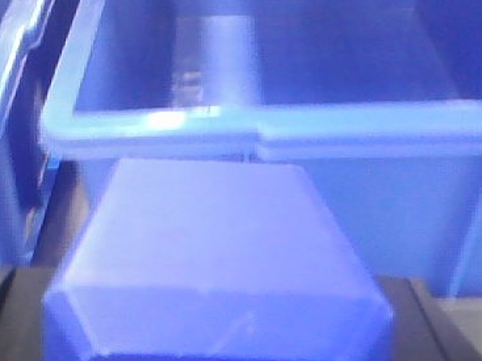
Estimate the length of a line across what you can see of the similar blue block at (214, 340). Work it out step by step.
Real span ≈ 4.2 cm
Opposite edges: (45, 340), (389, 340)
Span in the image = 389 - 45 = 344 px
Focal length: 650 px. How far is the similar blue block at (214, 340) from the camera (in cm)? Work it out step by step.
Distance = focal length * real span / span in the image = 650 * 4.2 / 344 = 7.9 cm
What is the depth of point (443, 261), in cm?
40.7
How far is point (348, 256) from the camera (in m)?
0.09
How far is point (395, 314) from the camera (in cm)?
10.1
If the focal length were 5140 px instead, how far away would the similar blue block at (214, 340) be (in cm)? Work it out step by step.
Distance = focal length * real span / span in the image = 5140 * 4.2 / 344 = 62.8 cm
